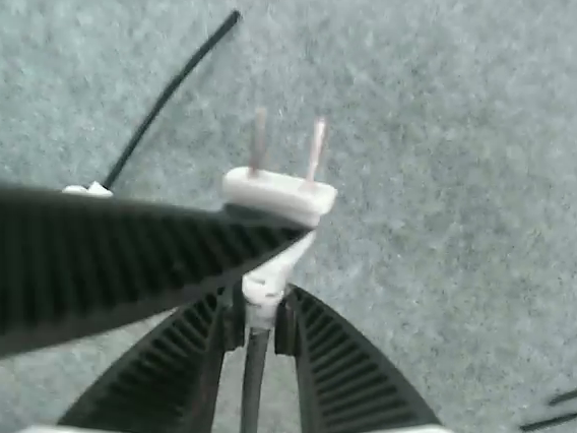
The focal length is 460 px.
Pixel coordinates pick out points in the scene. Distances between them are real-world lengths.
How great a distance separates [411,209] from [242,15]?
0.523 ft

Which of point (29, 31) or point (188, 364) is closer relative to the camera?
point (188, 364)

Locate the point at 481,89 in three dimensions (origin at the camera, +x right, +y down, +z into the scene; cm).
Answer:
(12.7, -8.3, 30.3)

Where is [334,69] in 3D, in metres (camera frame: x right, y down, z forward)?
(0.029, -0.091, 0.285)

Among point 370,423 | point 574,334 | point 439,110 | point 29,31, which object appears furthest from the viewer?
point 574,334

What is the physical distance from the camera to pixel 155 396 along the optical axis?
84 mm

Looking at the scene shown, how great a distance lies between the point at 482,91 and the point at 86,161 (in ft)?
0.823

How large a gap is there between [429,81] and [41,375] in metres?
0.295

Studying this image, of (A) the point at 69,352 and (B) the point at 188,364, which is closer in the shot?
(B) the point at 188,364

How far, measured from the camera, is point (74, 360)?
0.268 metres

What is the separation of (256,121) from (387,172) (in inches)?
3.53

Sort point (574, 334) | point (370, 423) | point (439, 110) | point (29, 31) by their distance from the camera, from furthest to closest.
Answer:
point (574, 334), point (439, 110), point (29, 31), point (370, 423)

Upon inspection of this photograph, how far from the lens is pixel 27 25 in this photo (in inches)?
10.04

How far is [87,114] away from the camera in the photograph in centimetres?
26.3

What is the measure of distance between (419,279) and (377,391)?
0.738 feet

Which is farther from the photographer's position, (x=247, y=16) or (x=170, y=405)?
(x=247, y=16)

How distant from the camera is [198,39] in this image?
0.887ft

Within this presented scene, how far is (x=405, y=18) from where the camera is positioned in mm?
290

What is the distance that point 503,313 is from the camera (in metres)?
0.315

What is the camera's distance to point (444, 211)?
0.303 m

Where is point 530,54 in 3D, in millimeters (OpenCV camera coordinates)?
(162, -108, 307)

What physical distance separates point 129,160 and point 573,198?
29.7 cm

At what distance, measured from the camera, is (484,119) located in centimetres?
30.4
